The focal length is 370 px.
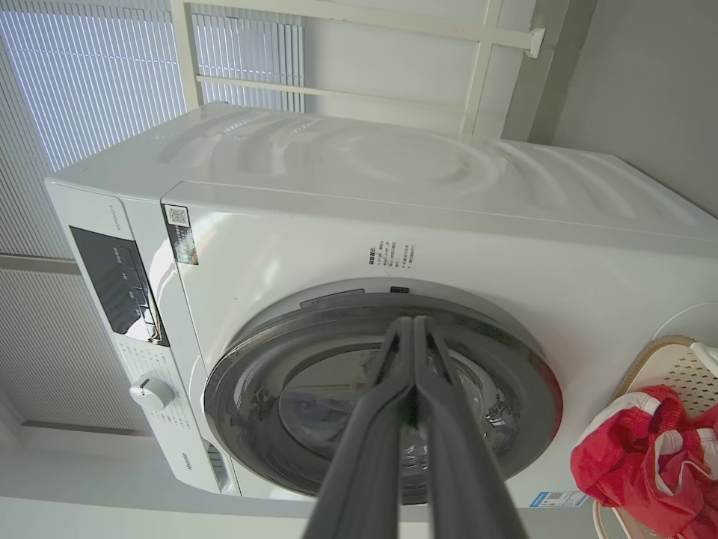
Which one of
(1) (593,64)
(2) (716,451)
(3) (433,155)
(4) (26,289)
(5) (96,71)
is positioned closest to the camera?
(2) (716,451)

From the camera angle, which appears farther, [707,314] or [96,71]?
[96,71]

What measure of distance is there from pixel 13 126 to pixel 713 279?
5.833 ft

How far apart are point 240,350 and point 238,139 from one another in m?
0.309

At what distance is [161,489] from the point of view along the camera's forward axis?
1.927 m

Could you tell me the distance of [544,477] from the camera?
607 mm

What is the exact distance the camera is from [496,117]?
1.103 metres

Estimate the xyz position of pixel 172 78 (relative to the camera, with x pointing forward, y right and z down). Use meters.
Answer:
(1.113, -0.537, -0.551)

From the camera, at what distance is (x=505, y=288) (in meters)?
0.392

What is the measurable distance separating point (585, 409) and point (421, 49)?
100.1 cm

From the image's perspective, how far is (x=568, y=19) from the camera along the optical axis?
32.28 inches

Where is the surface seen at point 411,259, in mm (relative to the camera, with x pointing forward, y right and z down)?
(383, 55, -11)

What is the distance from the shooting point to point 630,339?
1.369ft

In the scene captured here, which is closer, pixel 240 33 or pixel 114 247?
pixel 114 247

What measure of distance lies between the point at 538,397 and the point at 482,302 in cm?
14.7

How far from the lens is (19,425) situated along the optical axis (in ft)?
7.096

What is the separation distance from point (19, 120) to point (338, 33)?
1.034m

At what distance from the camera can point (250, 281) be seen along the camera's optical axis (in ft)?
1.401

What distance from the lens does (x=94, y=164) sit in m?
0.443

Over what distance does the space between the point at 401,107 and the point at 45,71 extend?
104.4 centimetres

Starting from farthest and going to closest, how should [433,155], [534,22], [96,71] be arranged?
[96,71], [534,22], [433,155]

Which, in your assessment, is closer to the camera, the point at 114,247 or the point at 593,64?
the point at 114,247

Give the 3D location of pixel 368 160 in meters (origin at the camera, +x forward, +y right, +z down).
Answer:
(0.521, 0.013, -0.154)
